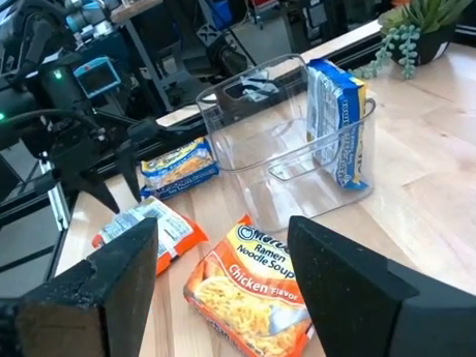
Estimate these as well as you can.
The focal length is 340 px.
Find the gripper displacement, left-right and up-down in the camera view, that aligns it with the orange chicken-flavour Maruchan packet at <242, 288>.
Answer: Correction is 1.5 inches right and 5.9 inches down.
how far do the fingers have to go forward to get to the orange chicken-flavour Maruchan packet at <242, 288>
Answer: Still 6.1 inches.
